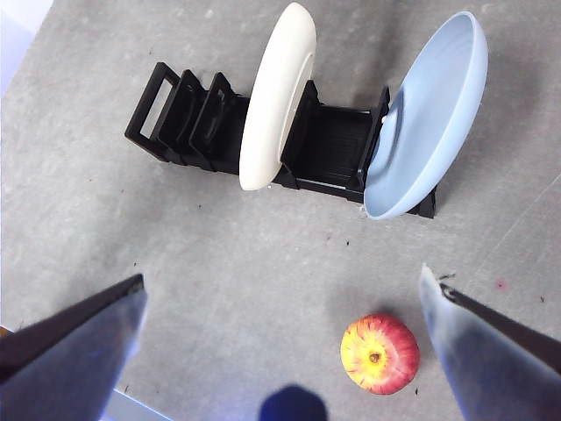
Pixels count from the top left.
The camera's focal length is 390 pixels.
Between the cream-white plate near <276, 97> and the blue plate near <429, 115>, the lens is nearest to the cream-white plate.
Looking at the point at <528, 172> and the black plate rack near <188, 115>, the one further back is the black plate rack near <188, 115>.
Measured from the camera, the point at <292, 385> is 43.2 cm away.
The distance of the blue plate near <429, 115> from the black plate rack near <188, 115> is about 33.7 cm.
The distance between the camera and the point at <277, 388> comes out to 43.6 cm.
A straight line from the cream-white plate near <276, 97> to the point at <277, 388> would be 30.8 cm long.
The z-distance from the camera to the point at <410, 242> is 43.6 cm.
